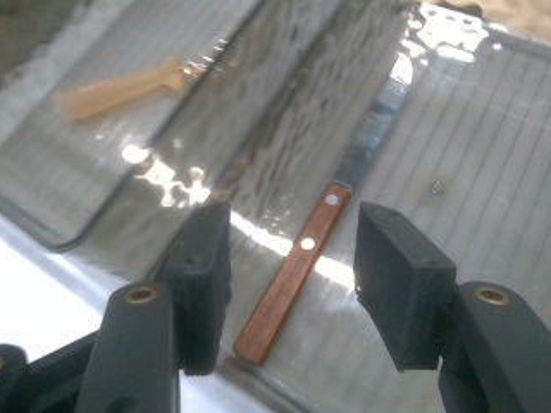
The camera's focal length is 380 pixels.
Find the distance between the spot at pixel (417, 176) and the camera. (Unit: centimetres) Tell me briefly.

Estimated at 21.2 centimeters.

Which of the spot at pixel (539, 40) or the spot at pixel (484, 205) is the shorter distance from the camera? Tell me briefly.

The spot at pixel (484, 205) sits closer.

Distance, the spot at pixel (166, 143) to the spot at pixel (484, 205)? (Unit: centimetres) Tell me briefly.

About 16.7 centimeters.

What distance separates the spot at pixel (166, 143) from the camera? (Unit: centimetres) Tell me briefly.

Its depth is about 15.1 centimeters.

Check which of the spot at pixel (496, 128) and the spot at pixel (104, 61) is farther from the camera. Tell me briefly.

The spot at pixel (104, 61) is the more distant one.

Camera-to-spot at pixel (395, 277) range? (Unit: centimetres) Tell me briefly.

Roughly 7.8 centimeters.

